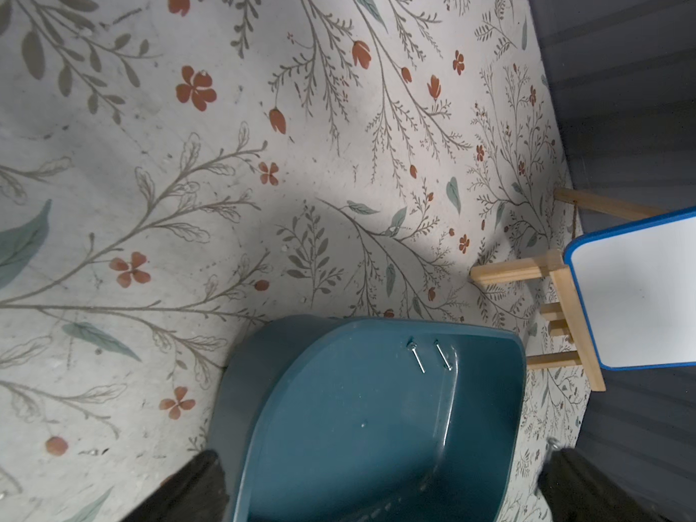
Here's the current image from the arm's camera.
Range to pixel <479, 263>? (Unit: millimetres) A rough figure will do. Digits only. 331
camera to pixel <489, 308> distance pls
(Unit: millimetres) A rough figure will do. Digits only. 354
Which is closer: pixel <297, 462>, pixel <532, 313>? pixel <297, 462>
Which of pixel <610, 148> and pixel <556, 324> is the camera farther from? pixel <610, 148>
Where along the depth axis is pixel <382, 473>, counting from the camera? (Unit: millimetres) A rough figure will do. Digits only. 261
